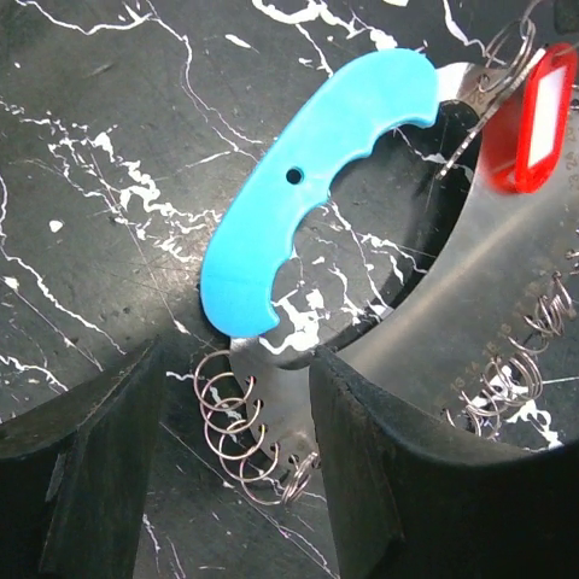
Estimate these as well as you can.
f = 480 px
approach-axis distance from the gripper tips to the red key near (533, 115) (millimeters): 59
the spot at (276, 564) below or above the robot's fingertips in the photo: below
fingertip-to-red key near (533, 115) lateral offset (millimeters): right by 96
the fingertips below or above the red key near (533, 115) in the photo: below
